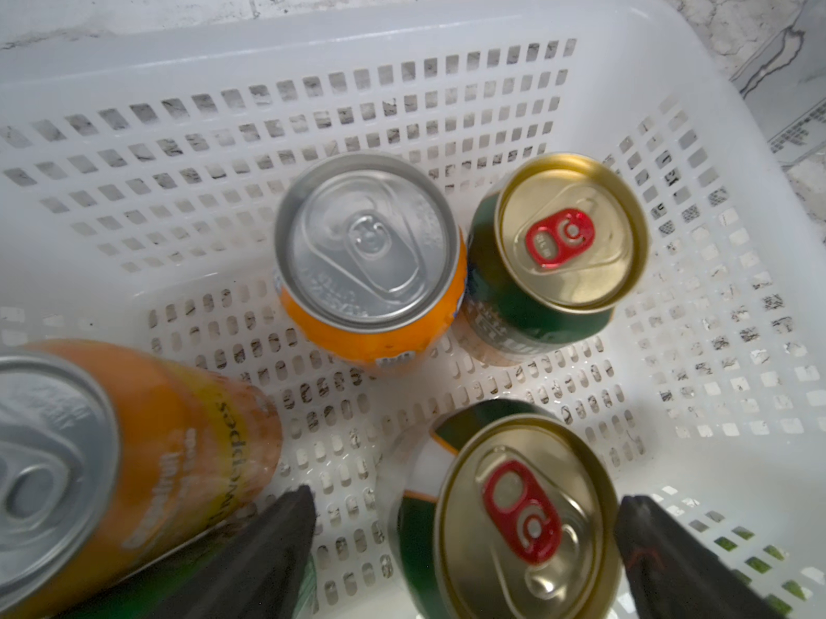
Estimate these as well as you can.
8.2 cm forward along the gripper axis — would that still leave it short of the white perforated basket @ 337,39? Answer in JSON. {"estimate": true}
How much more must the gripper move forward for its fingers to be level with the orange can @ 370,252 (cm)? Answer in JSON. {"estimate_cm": 3.6}
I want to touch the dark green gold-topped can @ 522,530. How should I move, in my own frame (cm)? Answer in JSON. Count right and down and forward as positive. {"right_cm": 1.5, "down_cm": 0.3, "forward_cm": -0.3}
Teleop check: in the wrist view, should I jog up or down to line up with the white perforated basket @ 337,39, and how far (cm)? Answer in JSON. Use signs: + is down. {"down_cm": -11.5}
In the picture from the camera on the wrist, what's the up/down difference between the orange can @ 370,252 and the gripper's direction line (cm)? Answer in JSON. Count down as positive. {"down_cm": -5.6}
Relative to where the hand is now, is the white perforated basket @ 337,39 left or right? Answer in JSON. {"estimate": "left"}
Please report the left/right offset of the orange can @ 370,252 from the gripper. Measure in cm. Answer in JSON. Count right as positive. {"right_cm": -2.7}
